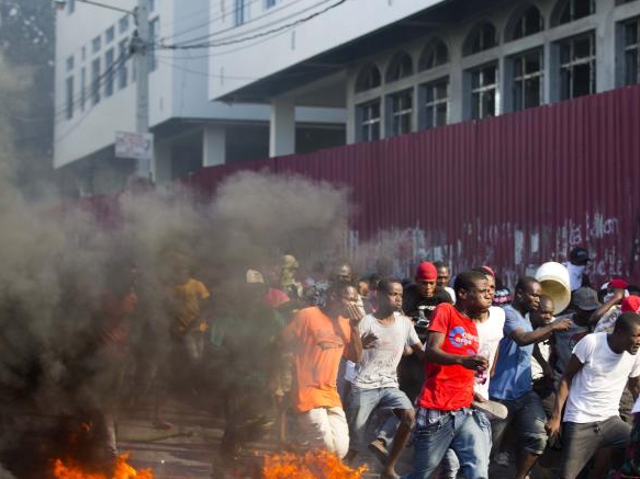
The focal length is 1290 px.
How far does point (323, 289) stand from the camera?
10055 millimetres

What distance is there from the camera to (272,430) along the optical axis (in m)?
8.18

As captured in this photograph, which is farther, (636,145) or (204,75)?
(204,75)

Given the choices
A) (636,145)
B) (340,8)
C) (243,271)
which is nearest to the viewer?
(243,271)

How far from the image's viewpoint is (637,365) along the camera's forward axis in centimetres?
829

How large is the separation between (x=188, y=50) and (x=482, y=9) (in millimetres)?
13757

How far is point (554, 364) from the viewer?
1017 centimetres

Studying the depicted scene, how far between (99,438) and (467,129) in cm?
1139

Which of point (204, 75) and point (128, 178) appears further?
point (204, 75)

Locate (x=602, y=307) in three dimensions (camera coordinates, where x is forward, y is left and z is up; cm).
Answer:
(979, -217, -52)

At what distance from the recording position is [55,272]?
25.8 ft

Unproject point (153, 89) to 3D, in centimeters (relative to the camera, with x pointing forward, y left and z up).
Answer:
(3753, 480, 433)

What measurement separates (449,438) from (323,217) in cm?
1302

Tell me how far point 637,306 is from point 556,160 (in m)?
7.36

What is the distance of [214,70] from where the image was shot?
3284 cm

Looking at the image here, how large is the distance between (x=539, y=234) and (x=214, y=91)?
58.6 ft

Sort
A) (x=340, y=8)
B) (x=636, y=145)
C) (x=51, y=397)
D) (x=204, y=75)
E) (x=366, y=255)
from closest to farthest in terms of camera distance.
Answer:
1. (x=51, y=397)
2. (x=636, y=145)
3. (x=366, y=255)
4. (x=340, y=8)
5. (x=204, y=75)

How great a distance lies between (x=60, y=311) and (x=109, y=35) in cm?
3303

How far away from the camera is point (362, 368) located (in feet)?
29.7

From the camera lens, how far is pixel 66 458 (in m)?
6.99

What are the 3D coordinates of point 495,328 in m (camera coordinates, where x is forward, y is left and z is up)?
(8.73, -1.20, -0.61)

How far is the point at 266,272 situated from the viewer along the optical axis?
9860 mm

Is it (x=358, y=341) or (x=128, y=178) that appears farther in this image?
(x=128, y=178)
